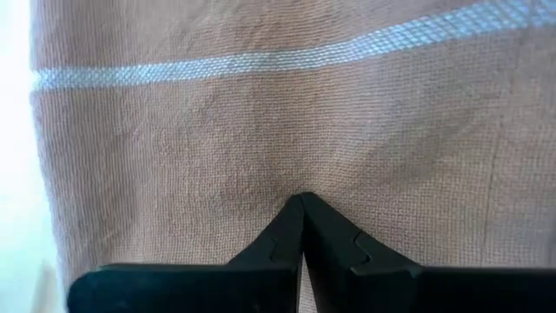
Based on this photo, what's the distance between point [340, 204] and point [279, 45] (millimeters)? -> 66 millimeters.
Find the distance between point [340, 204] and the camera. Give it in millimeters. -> 111 millimeters.
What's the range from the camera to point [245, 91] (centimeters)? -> 11.3 centimeters.
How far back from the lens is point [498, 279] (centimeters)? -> 3.4 centimeters.
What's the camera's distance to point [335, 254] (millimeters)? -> 65 millimeters.
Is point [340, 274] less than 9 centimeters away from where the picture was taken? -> Yes.
